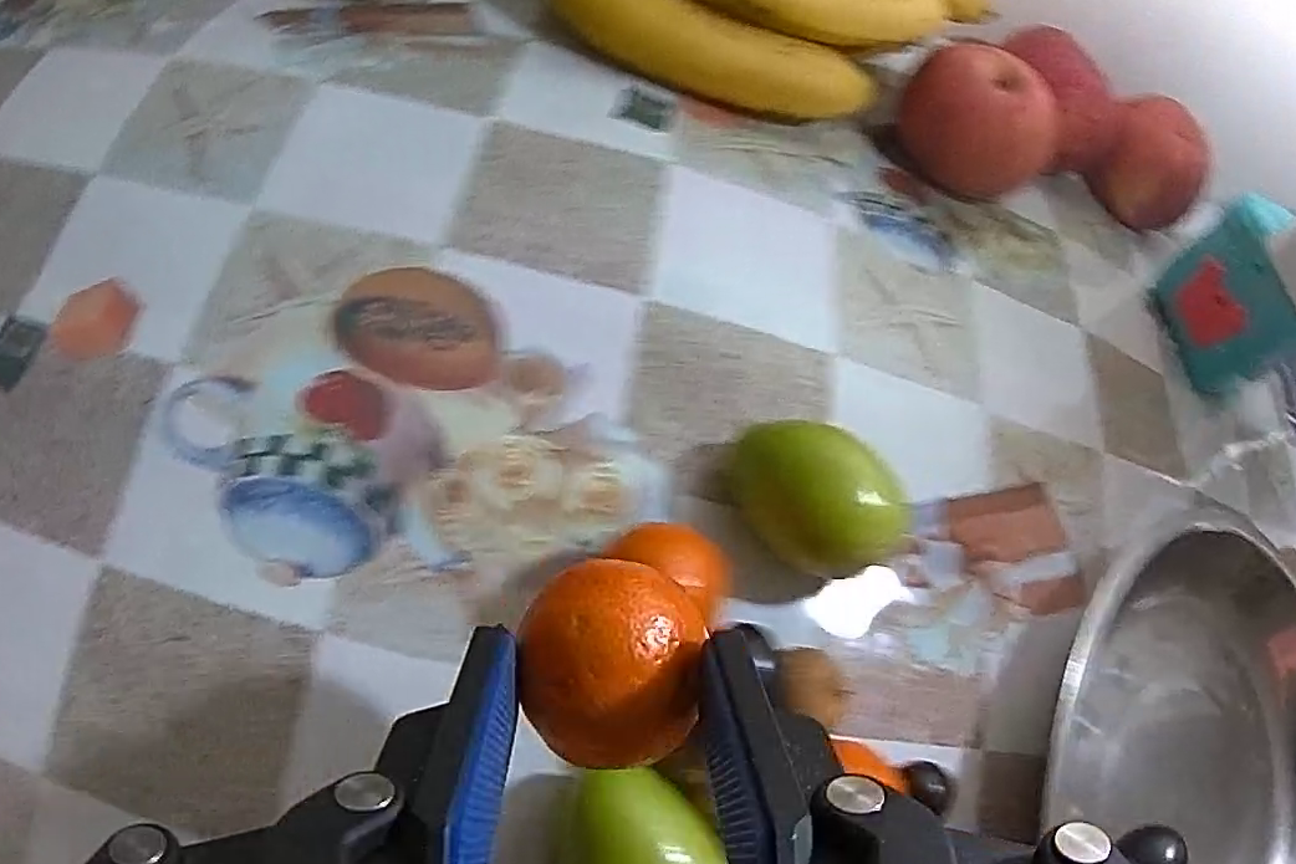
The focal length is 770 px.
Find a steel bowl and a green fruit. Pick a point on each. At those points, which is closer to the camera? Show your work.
Steel bowl: at (1197, 714), depth ≈ 23.7 cm
Green fruit: at (810, 490), depth ≈ 19.8 cm
Compare the depths: 19.8 < 23.7
Closer to the camera: green fruit
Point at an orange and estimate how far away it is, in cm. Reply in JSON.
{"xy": [610, 640], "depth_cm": 11.5}
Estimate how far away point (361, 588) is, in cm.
19.3
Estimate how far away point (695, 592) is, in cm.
17.9
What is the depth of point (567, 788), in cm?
18.4
